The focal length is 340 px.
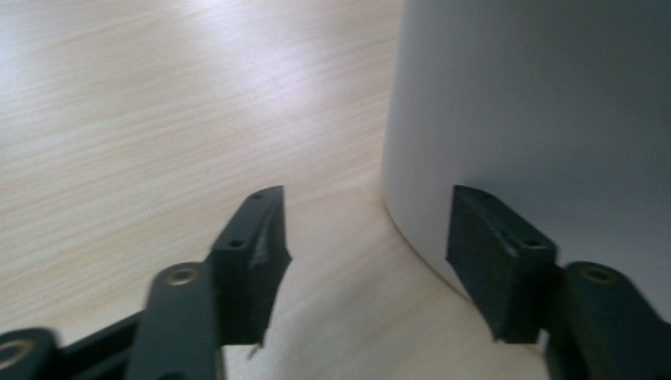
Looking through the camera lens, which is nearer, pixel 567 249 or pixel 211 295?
pixel 211 295

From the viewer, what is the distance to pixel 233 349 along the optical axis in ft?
0.45

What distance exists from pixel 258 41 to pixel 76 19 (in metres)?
0.16

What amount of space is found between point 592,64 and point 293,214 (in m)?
0.14

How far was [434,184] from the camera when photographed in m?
0.11

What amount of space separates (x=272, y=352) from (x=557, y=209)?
114mm

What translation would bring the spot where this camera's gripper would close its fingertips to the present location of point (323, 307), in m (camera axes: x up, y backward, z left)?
(-0.045, -0.036, 0.015)

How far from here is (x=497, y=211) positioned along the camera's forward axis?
3.32 inches

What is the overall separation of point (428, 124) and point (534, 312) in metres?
0.06

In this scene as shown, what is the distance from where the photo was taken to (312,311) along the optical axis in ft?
0.49

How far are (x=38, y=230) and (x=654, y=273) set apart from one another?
235mm

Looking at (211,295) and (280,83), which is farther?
(280,83)

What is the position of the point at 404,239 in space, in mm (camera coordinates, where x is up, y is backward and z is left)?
(-24, -166, -34)

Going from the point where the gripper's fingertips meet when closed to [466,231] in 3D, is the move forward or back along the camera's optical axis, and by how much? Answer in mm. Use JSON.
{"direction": "back", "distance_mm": 21}

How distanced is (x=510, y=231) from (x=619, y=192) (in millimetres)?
26

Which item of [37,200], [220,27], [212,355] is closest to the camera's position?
[212,355]

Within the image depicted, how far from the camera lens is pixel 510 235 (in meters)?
0.07

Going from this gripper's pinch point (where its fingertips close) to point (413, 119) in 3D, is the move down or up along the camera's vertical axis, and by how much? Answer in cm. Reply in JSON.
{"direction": "up", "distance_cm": 2.9}

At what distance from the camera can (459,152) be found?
0.09m

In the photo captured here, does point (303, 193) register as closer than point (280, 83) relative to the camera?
Yes

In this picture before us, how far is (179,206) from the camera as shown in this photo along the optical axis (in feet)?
0.57

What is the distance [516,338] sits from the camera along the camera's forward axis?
2.99 inches

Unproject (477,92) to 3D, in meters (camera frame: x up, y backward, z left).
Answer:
(0.023, -0.083, -0.035)

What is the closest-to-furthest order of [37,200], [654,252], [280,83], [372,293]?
[654,252] < [372,293] < [37,200] < [280,83]

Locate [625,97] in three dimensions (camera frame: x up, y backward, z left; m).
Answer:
(0.018, -0.065, -0.056)

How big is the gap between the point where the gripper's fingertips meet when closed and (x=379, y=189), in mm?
73

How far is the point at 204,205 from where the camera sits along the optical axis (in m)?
0.18
